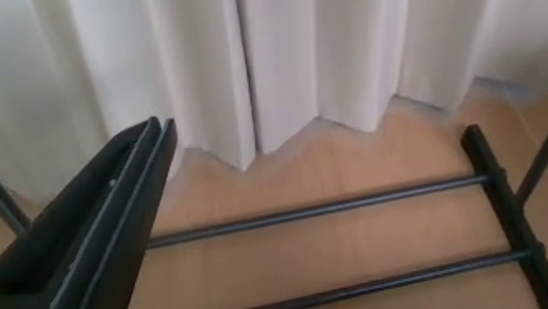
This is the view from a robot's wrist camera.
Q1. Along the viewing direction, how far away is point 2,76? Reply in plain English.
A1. The estimated depth of point 2,76 from the camera is 82.0 centimetres.

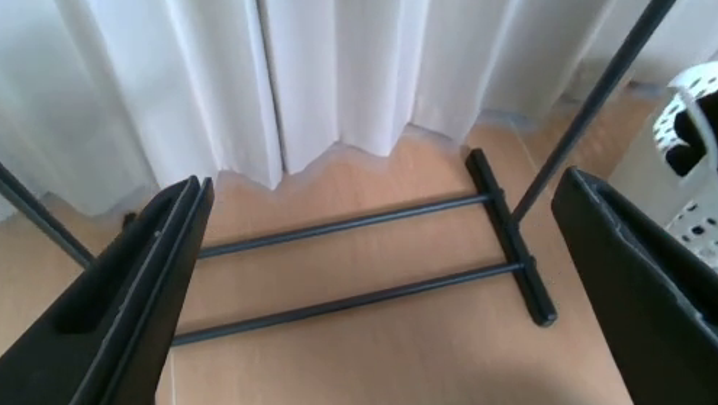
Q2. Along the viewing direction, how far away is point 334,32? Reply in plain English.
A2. The estimated depth of point 334,32 from the camera is 80.8 centimetres.

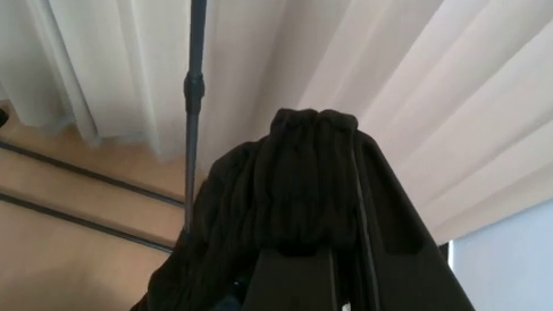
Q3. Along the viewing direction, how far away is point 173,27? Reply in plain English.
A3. The estimated depth of point 173,27 from the camera is 91.8 centimetres.

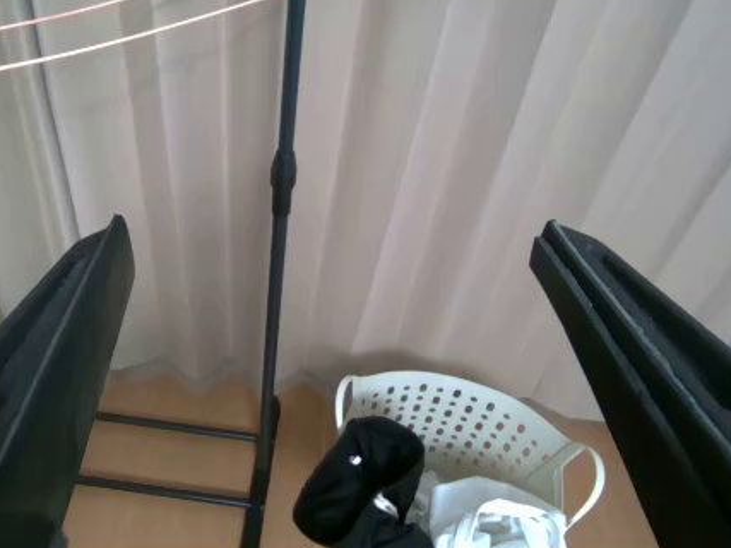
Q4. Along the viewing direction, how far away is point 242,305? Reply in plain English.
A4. The estimated depth of point 242,305 from the camera is 129.8 centimetres.

